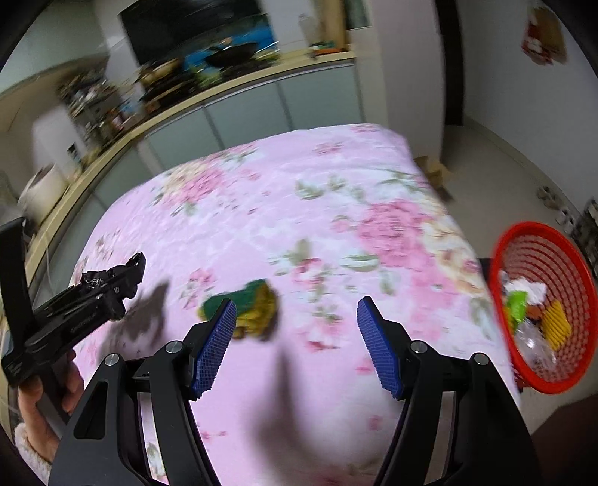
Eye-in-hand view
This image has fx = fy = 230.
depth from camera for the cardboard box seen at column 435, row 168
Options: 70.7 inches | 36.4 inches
36.4 inches
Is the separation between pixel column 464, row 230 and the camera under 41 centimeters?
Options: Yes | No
No
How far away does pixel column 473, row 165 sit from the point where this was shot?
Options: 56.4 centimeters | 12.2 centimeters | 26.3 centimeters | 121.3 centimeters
121.3 centimeters
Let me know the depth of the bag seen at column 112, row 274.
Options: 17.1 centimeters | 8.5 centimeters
17.1 centimeters
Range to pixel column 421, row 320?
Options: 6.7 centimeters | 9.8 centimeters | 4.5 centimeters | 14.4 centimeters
14.4 centimeters
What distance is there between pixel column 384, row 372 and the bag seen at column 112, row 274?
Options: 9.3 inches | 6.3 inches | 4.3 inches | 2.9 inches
9.3 inches
